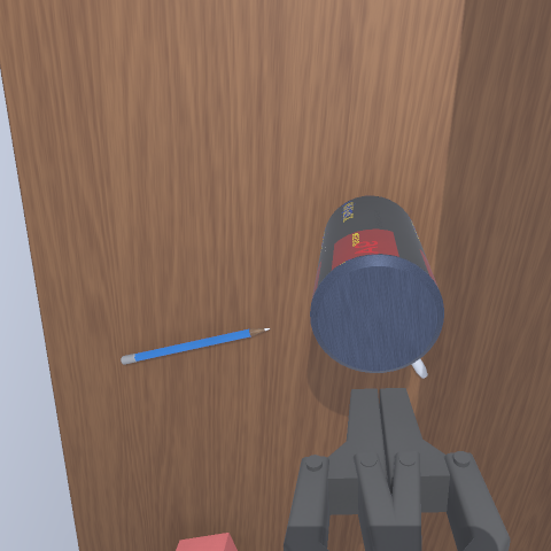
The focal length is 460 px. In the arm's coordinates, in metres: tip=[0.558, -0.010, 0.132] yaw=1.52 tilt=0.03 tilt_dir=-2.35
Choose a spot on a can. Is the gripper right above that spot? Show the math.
Can: pixel (374, 289)
Going straight down, the gripper lands at: (371, 316)
Error right in the picture ≈ 0.001 m
Error up in the picture ≈ 0.014 m
Picture right, in the arm's axes = (cos(yaw), sin(yaw)) = (cos(1.52), sin(1.52)) = (0.051, 0.999)
Picture up, in the arm's axes = (-sin(yaw), cos(yaw)) = (-0.999, 0.051)
Move = error right × picture right + error up × picture up = 0.001 × (0.051, 0.999) + 0.014 × (-0.999, 0.051) = (-0.014, 0.002) m
Target = tip + move = (0.558, -0.010) + (-0.014, 0.002) = (0.544, -0.008) m
Length of the move = √((-0.014)² + 0.002²) = 0.014 m
Lined up (within 0.02 m)? 0.014 < 0.02, so yes
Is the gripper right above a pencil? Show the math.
Pencil: pixel (191, 346)
Going straight down, the gripper lands at: (371, 316)
Error right in the picture ≈ -0.139 m
Error up in the picture ≈ -0.087 m
Picture right, in the arm's axes = (cos(yaw), sin(yaw)) = (cos(1.52), sin(1.52)) = (0.051, 0.999)
Picture up, in the arm's axes = (-sin(yaw), cos(yaw)) = (-0.999, 0.051)
Move = error right × picture right + error up × picture up = -0.139 × (0.051, 0.999) + (-0.087) × (-0.999, 0.051) = (0.080, -0.143) m
Target = tip + move = (0.558, -0.010) + (0.080, -0.143) = (0.638, -0.153) m
Length of the move = √(0.080² + (-0.143)²) = 0.164 m
Lined up (within 0.02 m)? 0.164 ≥ 0.02, so no
